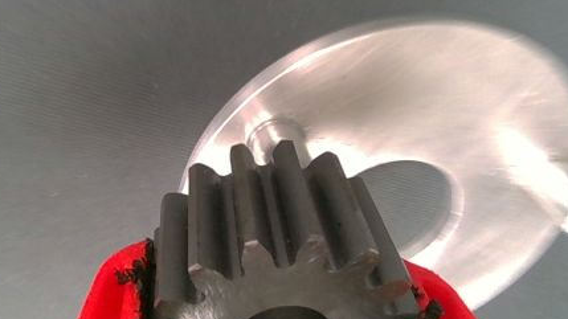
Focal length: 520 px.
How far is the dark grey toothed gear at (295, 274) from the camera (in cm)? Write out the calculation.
Real size ~ 3.6 cm
Opposite edges: (156, 289), (402, 264)
Size in pixels = sqrt((402 - 156)**2 + (289 - 264)**2) = 247 px
Distance from the camera = focal length * real size / size in pixels = 520 * 3.6 / 247 = 7.6 cm
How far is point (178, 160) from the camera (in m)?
0.151
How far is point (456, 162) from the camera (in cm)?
16.0
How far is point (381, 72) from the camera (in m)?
0.138
